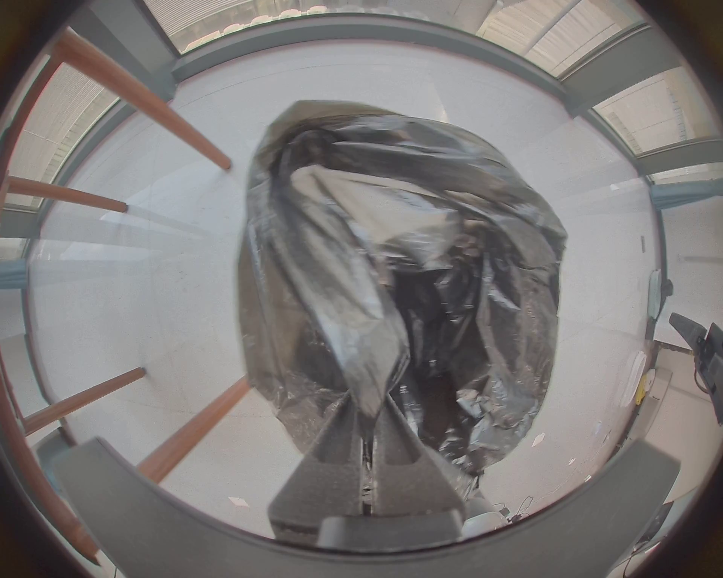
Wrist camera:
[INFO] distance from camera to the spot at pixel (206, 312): 0.326 metres
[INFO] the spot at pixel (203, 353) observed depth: 0.325 metres
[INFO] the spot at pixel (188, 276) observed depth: 0.319 metres
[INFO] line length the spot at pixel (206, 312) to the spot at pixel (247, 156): 0.329 metres
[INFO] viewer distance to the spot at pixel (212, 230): 0.323 metres
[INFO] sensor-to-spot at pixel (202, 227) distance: 0.320 metres
